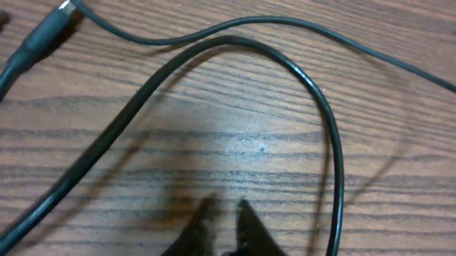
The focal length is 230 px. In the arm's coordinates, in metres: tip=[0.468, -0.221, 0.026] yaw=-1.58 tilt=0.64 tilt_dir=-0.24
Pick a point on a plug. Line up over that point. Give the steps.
Plug: at (43, 35)
Going straight down, the gripper lands at: (217, 200)
Error right in the image ≈ -0.092 m
Error up in the image ≈ 0.083 m
Image right, in the arm's axes = (cos(yaw), sin(yaw)) = (cos(-1.58), sin(-1.58)) = (-0.009, -1.000)
Image up, in the arm's axes = (-sin(yaw), cos(yaw)) = (1.000, -0.009)
Move = error right · image right + error up · image up = -0.092 · (-0.009, -1.000) + 0.083 · (1.000, -0.009) = (0.084, 0.091) m
New position = tip + move = (0.468, -0.221) + (0.084, 0.091) = (0.552, -0.130) m
Distance to move = √(0.084² + 0.091²) = 0.124 m
Lined up to begin with (within 0.02 m)? 0.124 ≥ 0.02, so no
